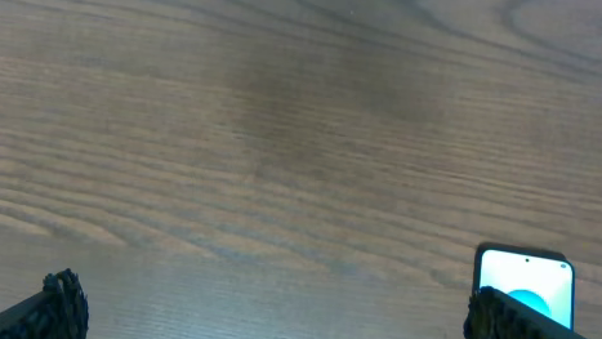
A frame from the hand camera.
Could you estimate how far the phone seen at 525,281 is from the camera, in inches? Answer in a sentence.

The camera sees the phone seen at 525,281 at a depth of 13 in.

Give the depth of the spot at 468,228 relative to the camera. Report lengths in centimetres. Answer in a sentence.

The estimated depth of the spot at 468,228 from the camera is 35 cm.

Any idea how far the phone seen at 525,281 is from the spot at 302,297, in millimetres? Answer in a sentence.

From the phone seen at 525,281 to the spot at 302,297 it is 173 mm.

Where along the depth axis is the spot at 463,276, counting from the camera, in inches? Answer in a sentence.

The spot at 463,276 appears at a camera distance of 13 in.

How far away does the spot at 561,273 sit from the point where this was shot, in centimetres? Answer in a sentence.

The camera sees the spot at 561,273 at a depth of 34 cm.

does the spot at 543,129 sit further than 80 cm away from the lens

No.

